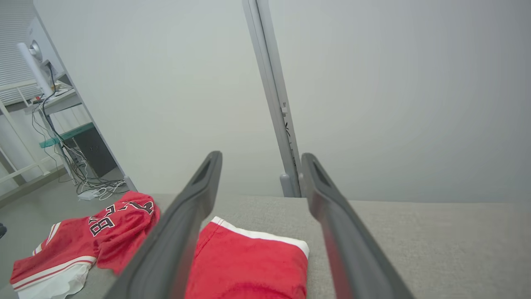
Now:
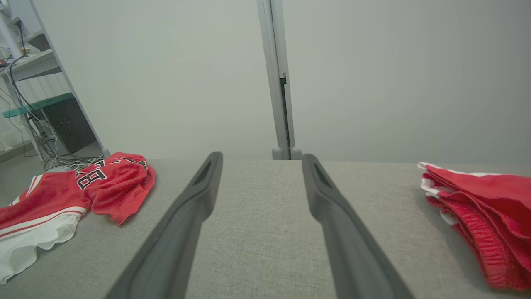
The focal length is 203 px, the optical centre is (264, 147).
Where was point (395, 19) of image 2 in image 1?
[393, 44]
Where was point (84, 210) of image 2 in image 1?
[93, 259]
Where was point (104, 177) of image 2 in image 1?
[112, 224]
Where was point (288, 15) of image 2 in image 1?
[283, 48]
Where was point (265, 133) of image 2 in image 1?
[271, 160]
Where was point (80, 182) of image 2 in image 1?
[92, 228]
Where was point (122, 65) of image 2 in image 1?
[135, 102]
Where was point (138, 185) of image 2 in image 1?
[142, 232]
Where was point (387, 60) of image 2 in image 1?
[389, 84]
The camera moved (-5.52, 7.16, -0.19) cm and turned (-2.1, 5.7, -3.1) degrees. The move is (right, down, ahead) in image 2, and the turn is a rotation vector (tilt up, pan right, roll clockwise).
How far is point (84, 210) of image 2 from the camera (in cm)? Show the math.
In image 1: (93, 259)
Lens distortion: too large to triangulate
Estimated depth ≈ 35.2 cm
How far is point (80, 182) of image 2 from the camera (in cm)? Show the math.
In image 1: (92, 228)
Lens distortion: too large to triangulate
Estimated depth ≈ 40.0 cm
